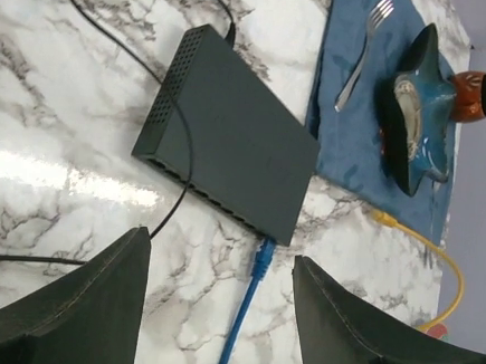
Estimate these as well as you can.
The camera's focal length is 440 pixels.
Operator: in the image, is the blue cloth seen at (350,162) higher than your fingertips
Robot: yes
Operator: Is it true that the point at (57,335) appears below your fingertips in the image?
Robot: yes
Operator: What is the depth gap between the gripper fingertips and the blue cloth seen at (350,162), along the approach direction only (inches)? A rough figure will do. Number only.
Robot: 10
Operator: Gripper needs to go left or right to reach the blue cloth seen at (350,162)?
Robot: right
